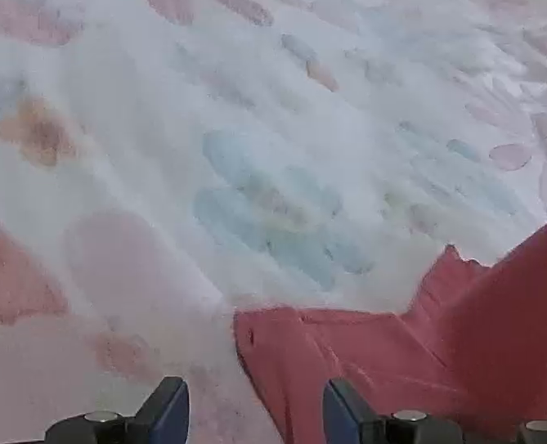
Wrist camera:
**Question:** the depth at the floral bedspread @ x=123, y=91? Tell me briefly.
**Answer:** 484 millimeters.

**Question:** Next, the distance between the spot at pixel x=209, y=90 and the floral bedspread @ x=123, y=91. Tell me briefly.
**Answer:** The distance is about 92 millimeters.

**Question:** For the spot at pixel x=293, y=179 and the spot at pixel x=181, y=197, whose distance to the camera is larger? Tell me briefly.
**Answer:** The spot at pixel x=293, y=179 is the more distant one.

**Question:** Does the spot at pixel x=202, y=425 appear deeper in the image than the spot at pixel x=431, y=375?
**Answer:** No

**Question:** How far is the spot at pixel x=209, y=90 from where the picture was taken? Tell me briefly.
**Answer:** 549 millimeters.

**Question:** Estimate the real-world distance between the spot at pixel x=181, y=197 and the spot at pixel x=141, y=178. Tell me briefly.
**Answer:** 31 millimeters

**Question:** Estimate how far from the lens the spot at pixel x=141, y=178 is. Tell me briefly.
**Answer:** It's roughly 422 millimeters from the lens.

